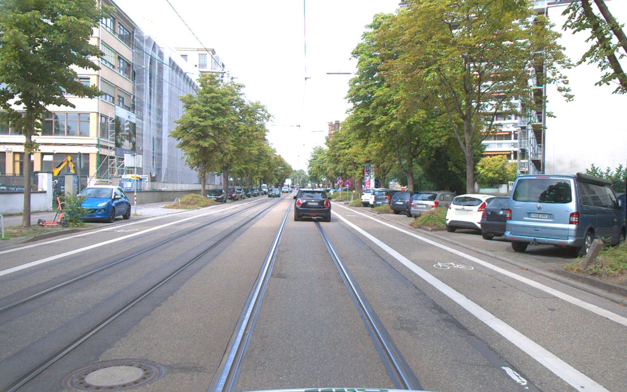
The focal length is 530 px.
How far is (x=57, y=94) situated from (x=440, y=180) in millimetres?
32012

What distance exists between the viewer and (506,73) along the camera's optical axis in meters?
22.3

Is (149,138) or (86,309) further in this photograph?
(149,138)

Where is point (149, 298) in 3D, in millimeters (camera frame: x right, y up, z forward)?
(-2291, -1358, 7122)

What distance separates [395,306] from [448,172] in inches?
1470

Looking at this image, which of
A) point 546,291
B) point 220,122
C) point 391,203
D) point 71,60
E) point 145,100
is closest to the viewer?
point 546,291

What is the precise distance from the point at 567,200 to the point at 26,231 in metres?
15.2

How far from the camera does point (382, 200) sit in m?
39.7

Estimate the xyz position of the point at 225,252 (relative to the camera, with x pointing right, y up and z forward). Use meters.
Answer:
(-2.11, -1.30, 11.98)

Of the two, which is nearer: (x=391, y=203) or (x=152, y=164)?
(x=391, y=203)

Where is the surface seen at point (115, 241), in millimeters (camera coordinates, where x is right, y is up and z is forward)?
(-5442, -1247, 14093)

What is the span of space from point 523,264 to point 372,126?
3198cm

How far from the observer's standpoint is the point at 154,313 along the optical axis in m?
6.26

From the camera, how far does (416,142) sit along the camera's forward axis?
136 feet

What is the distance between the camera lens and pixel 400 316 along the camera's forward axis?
6.37 meters

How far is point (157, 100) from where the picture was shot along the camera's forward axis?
74.4 meters

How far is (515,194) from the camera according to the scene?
13625 mm

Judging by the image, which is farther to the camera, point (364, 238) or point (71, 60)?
point (71, 60)

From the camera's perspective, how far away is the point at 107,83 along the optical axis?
197 ft

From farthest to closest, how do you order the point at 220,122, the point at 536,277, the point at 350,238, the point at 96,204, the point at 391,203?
the point at 220,122
the point at 391,203
the point at 96,204
the point at 350,238
the point at 536,277

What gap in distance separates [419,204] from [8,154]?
1915 inches

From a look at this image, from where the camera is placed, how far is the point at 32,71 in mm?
15465

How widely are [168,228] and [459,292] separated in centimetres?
1279
